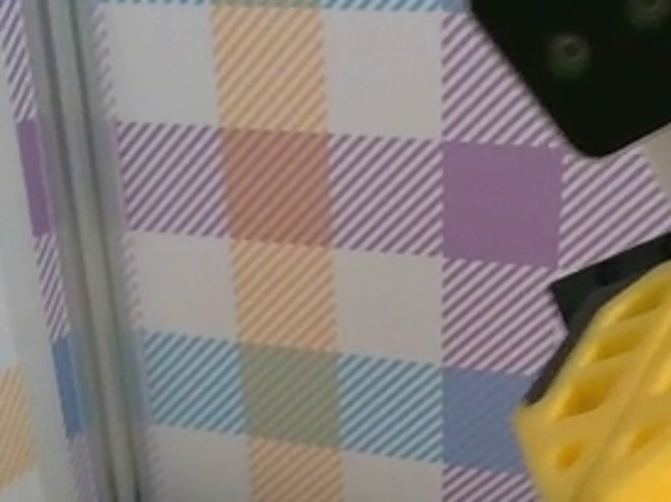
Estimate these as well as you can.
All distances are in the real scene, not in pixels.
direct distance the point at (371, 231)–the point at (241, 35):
17 centimeters
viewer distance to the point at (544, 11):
17 centimeters
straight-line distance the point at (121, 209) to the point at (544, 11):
68 centimeters
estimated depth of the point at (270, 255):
78 centimeters
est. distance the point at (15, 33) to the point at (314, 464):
40 centimeters
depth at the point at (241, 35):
73 centimeters
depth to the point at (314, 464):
82 centimeters
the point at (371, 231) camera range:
74 centimeters
